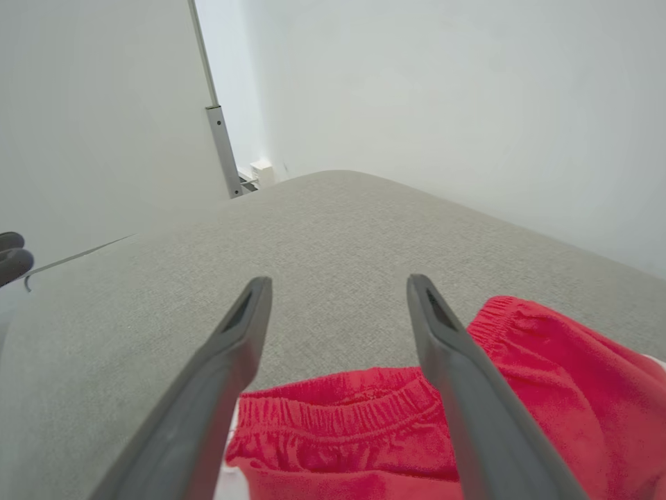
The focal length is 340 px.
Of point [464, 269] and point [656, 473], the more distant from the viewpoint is point [464, 269].
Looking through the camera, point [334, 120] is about 82 cm away.
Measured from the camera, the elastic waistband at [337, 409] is 17 cm away.
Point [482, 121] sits 53 cm from the camera.
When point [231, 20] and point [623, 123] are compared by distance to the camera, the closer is point [623, 123].
